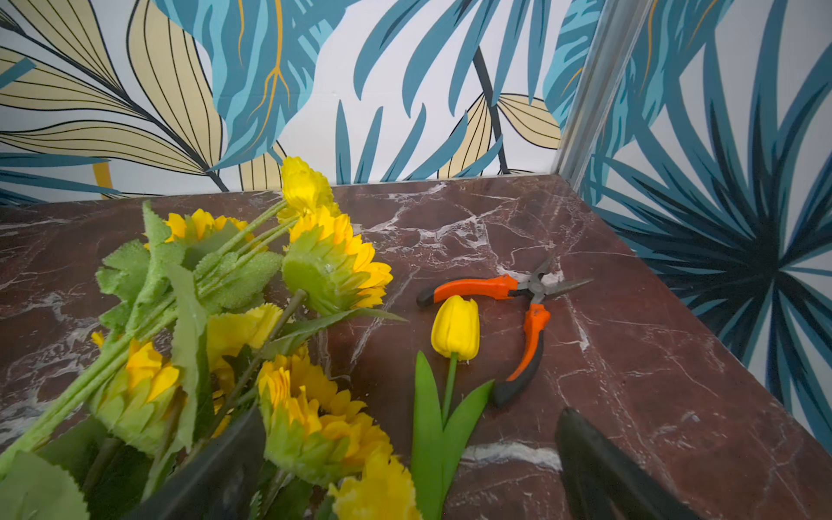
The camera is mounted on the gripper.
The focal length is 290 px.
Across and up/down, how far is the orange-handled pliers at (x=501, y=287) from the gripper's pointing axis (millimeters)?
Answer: 81 mm to the right, 54 mm down
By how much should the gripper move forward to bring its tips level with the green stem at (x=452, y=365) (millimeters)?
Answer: 93 mm
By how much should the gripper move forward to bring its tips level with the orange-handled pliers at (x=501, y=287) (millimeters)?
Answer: 162 mm
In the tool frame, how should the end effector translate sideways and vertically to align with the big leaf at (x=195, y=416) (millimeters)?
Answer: 104 mm to the left, 40 mm down
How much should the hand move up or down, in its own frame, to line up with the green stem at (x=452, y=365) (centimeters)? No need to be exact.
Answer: 7 cm down
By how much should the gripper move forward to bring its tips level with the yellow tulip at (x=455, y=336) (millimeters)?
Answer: 104 mm
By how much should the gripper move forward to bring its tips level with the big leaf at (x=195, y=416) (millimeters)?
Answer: 31 mm
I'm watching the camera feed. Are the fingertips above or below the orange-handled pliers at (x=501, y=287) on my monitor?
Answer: Below
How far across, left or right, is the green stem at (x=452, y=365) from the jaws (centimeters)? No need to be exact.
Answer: 3 cm to the right
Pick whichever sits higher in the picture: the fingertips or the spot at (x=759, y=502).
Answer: The fingertips
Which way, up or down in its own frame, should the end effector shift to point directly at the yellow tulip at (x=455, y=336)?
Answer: Down
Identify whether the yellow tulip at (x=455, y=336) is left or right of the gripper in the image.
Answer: Right
